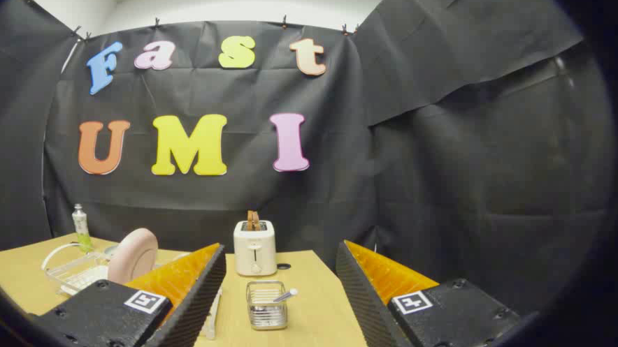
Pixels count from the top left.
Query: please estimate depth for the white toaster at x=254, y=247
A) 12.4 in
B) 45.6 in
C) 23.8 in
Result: C
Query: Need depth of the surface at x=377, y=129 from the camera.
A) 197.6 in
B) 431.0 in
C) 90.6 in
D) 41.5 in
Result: D
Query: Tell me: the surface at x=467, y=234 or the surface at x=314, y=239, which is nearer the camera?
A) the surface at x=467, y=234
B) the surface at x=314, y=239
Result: A
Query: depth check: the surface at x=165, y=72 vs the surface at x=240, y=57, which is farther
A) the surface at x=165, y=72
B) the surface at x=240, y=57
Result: B
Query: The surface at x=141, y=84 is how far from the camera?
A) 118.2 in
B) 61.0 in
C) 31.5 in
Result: C
